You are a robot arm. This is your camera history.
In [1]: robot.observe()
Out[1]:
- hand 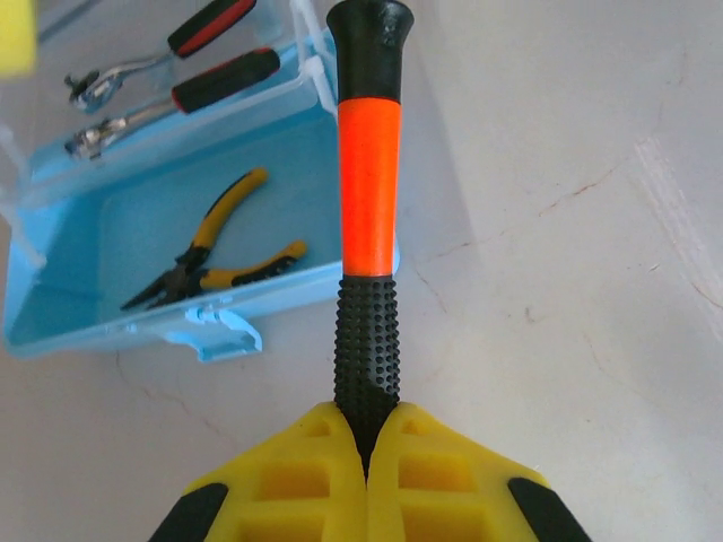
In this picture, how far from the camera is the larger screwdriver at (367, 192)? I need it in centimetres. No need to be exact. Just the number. 8
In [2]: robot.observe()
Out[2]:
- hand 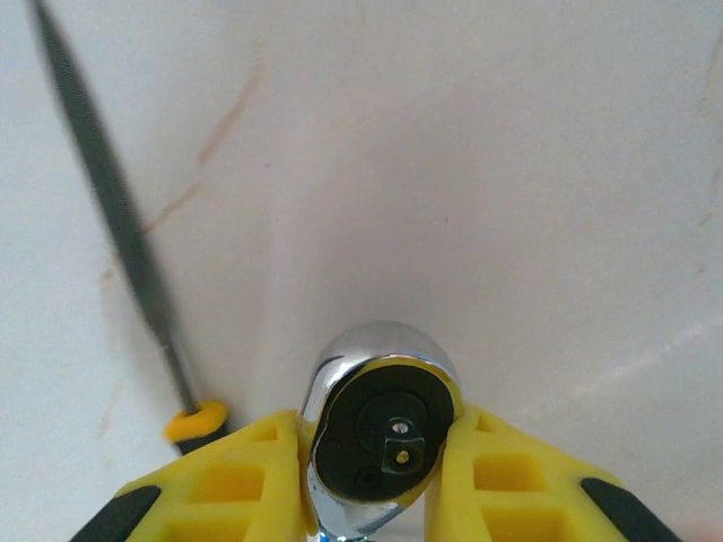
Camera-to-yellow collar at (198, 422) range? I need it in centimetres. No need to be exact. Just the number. 12
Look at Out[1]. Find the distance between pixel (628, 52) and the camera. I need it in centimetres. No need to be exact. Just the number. 28
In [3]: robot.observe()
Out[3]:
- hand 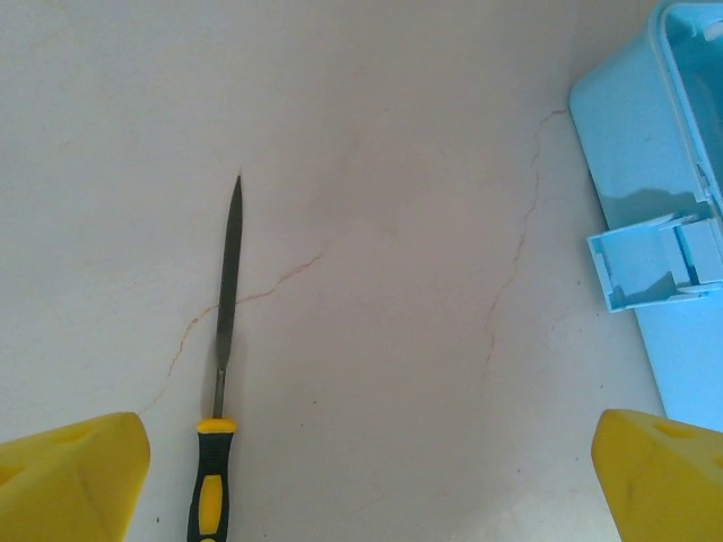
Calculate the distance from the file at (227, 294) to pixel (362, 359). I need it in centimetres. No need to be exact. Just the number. 7
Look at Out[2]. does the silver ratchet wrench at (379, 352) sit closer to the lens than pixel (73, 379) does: yes
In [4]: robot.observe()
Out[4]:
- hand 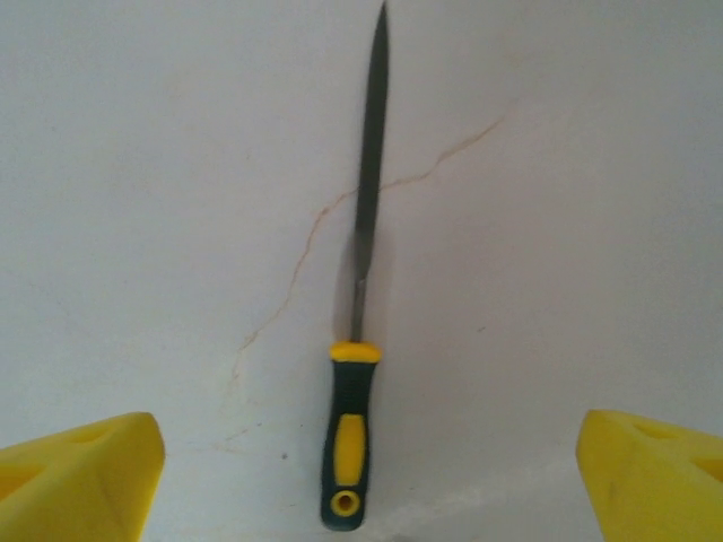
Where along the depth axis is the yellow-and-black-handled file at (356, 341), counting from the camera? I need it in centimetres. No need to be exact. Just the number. 15
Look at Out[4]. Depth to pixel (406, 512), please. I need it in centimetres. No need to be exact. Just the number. 16
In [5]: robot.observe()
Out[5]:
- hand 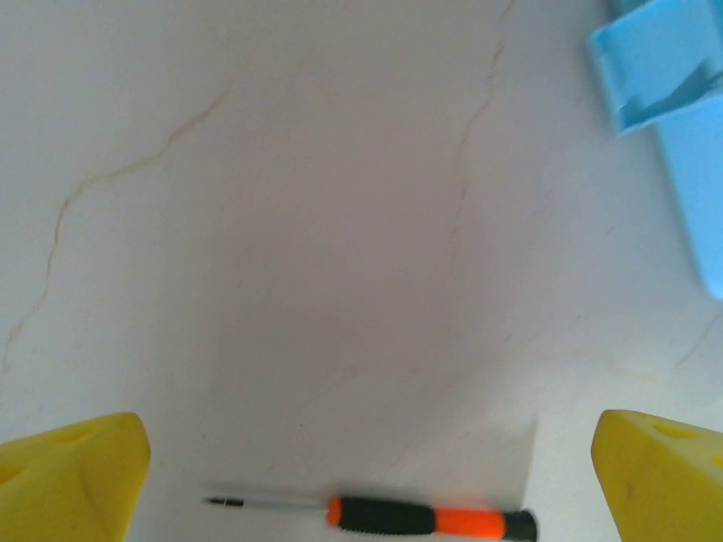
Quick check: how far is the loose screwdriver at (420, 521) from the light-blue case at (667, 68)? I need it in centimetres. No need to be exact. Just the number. 22
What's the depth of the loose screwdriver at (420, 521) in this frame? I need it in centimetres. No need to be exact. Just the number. 19
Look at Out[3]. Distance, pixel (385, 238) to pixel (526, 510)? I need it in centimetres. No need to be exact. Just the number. 17
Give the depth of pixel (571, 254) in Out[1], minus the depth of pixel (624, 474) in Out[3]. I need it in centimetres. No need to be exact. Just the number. 17
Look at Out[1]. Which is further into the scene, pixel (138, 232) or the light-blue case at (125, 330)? pixel (138, 232)
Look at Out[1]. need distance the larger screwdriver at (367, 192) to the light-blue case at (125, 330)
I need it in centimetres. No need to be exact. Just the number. 23
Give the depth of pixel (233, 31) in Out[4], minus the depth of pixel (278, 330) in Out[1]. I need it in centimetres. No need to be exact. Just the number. -16
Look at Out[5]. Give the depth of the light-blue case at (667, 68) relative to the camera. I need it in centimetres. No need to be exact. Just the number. 18
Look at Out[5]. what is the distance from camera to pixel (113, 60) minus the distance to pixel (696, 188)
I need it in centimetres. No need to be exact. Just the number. -4
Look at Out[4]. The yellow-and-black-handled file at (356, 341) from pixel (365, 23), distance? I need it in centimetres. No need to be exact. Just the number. 11
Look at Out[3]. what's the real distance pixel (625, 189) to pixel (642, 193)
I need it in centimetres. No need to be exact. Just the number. 1
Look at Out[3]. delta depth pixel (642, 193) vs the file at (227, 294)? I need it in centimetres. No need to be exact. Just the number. 4
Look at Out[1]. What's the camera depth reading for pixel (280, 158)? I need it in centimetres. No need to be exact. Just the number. 34
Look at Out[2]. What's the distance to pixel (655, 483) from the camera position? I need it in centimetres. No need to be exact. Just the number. 12
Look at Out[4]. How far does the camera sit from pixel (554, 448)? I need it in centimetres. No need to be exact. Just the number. 16
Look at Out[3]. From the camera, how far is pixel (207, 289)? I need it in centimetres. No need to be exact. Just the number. 21
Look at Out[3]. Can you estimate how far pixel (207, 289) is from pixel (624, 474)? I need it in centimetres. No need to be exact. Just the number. 18
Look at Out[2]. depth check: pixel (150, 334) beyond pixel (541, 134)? yes
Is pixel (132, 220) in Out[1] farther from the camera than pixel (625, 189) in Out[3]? yes
